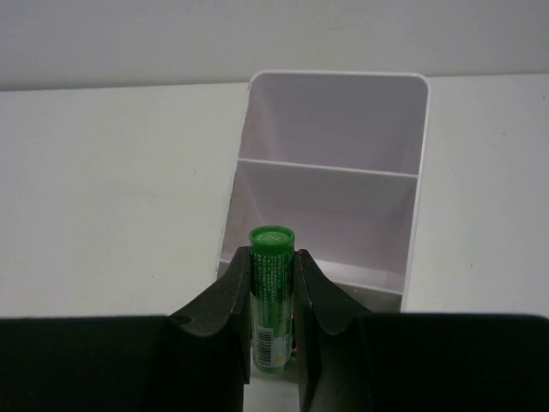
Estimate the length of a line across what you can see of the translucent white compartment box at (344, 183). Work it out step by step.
True span: about 9.4 cm
Endpoints: (237, 165), (415, 195)
Apparent span = sqrt((415 - 237)^2 + (195 - 165)^2) = 181 px
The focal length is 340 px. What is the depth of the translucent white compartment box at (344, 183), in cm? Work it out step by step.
Distance from the camera = focal length * true span / apparent span = 340 * 9.4 / 181 = 17.7 cm
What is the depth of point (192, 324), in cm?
7.4
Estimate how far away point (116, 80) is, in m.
0.444
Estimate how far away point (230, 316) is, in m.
0.080
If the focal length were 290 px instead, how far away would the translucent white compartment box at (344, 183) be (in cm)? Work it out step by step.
Distance from the camera = focal length * true span / apparent span = 290 * 9.4 / 181 = 15.1 cm
